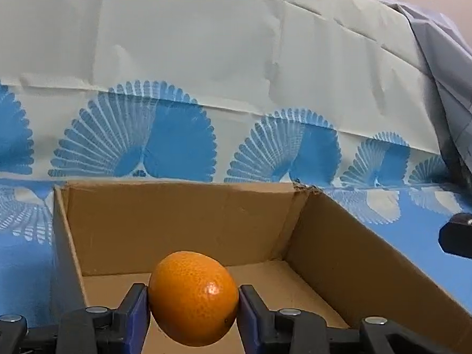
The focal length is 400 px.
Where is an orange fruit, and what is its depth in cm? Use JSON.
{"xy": [193, 297], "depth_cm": 13.4}
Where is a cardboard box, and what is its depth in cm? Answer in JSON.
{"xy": [284, 239], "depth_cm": 46.2}
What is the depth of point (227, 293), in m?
0.139
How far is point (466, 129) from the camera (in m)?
0.895
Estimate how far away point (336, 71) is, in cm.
73.7
